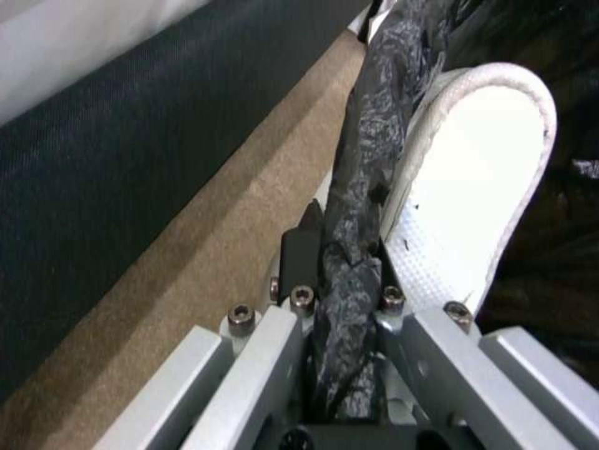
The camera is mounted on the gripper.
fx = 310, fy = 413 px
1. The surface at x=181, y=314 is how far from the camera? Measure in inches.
Approx. 15.8 in
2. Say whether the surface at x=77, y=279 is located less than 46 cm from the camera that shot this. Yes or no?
Yes
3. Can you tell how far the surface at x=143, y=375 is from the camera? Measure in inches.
Approx. 14.2 in
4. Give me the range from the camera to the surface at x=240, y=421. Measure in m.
Approx. 0.062 m
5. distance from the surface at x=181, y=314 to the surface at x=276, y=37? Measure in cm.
Approx. 28.4 cm
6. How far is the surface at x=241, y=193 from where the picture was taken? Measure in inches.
Approx. 20.7 in
